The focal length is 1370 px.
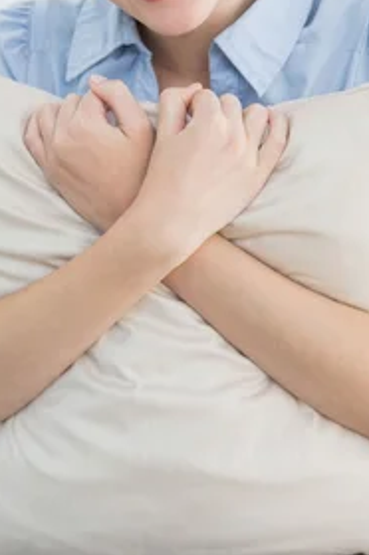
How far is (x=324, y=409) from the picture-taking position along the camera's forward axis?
1169 mm

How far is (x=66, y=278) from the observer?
116 centimetres

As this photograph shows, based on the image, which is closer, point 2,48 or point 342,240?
point 342,240

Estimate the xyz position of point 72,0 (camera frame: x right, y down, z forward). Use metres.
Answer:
(-0.12, -0.31, 1.50)

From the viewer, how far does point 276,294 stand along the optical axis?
3.80 ft

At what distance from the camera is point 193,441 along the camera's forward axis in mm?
1132

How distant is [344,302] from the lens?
1.20m

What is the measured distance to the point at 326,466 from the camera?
1.15 meters

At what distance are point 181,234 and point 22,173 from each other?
167 mm

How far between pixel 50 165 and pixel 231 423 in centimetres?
28

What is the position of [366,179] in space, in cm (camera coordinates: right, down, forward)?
(16, -8, 118)

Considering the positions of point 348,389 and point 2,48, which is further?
point 2,48

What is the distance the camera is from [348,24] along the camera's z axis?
4.45ft

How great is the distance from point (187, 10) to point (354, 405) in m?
0.42

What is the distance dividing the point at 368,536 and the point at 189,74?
1.72ft

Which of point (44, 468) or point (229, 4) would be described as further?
point (229, 4)

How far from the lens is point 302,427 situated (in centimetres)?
116

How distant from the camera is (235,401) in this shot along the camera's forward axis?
3.76 feet

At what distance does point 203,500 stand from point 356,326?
197mm

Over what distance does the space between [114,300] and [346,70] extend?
0.37 metres

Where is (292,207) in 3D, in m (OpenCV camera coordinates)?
(0.09, -0.06, 1.17)
